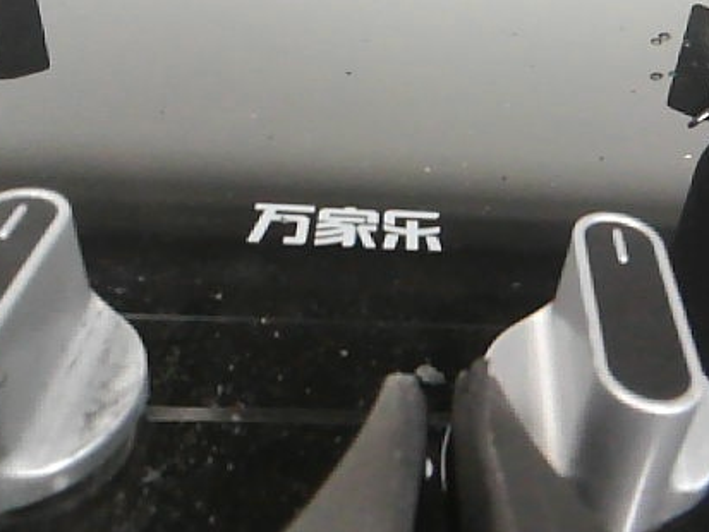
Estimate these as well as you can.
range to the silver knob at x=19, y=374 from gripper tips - 6.8 cm
